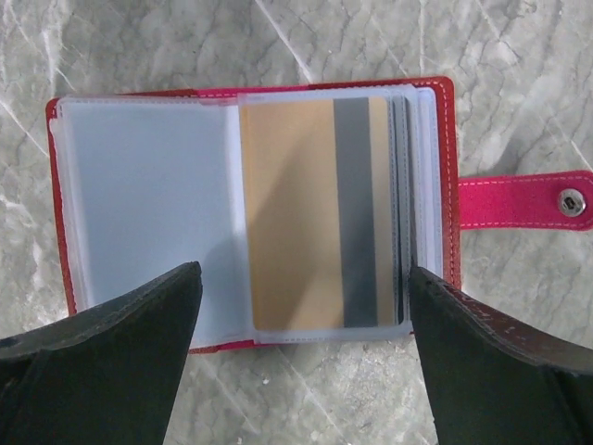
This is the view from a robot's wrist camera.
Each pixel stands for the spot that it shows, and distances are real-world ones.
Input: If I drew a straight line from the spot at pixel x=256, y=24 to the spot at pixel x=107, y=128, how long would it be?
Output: 7.0 cm
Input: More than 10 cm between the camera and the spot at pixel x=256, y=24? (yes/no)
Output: yes
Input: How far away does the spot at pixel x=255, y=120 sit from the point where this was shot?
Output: 14.9 cm
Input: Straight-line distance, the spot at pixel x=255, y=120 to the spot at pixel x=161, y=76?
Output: 4.5 cm
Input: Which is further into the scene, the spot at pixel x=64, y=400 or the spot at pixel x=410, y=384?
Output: the spot at pixel x=410, y=384
